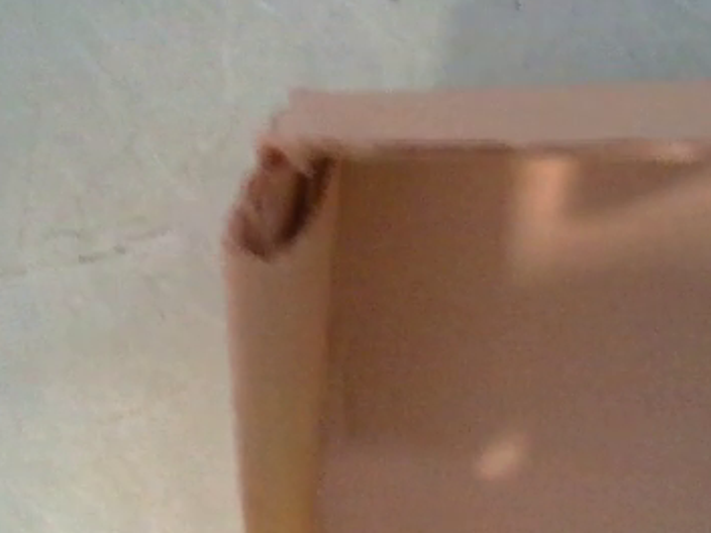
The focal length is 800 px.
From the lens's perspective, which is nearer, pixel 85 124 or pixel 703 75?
pixel 85 124

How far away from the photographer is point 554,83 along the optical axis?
0.461 ft

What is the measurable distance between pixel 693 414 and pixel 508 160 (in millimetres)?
58

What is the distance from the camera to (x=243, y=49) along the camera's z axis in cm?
12.9

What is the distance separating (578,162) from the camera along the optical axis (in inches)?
5.31

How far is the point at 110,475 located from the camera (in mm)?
130

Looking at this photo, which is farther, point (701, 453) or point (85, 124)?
point (701, 453)

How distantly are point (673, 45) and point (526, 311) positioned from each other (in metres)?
0.053

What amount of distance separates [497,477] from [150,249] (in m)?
0.073

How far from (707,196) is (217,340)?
8.6 centimetres

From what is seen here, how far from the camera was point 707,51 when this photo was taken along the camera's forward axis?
0.146 meters

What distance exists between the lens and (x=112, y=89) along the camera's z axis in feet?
0.409

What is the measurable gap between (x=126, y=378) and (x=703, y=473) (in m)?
0.104

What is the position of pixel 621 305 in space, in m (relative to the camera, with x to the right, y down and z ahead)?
(0.045, 0.007, 0.141)

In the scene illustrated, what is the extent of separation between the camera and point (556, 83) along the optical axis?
0.461ft

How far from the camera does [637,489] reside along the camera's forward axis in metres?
0.147

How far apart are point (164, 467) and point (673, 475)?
0.091m

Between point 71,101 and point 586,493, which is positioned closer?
point 71,101

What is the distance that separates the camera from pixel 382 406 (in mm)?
138

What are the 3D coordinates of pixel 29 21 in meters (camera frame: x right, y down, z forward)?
(-0.051, -0.039, 0.121)

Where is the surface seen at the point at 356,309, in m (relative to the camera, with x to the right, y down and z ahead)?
(0.000, 0.007, 0.134)
